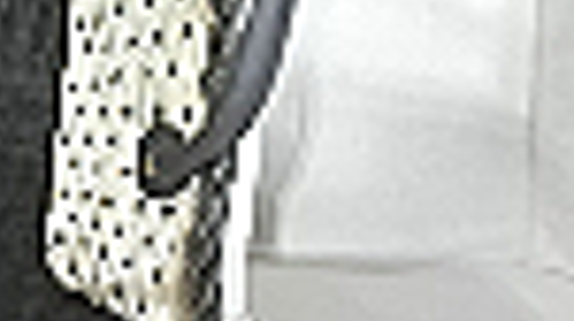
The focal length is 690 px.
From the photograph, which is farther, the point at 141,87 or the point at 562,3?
the point at 562,3

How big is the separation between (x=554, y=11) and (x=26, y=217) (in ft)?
1.372

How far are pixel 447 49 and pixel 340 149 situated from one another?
0.122 m

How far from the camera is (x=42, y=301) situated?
0.373 meters

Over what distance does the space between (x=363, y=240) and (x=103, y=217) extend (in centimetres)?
22.1

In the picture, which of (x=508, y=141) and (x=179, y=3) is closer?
(x=179, y=3)

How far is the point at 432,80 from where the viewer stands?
1.691ft

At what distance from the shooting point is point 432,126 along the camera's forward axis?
0.517m

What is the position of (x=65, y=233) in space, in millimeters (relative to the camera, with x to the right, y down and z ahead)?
(-115, 38, 347)

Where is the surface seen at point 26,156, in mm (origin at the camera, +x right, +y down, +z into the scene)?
(-143, -1, 363)

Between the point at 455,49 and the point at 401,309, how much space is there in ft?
0.817

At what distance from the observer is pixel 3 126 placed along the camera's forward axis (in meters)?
0.354

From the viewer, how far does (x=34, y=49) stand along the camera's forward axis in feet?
1.186

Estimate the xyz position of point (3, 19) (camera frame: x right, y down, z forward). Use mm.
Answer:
(-154, -77, 351)

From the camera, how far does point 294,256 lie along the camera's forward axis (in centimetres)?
45.2

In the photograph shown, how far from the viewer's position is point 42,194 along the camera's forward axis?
369mm

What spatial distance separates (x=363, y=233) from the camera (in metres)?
0.483

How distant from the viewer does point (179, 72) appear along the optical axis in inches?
10.32

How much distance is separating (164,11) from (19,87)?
127 mm

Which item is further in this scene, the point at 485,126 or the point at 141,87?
the point at 485,126

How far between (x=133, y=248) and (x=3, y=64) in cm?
14.3
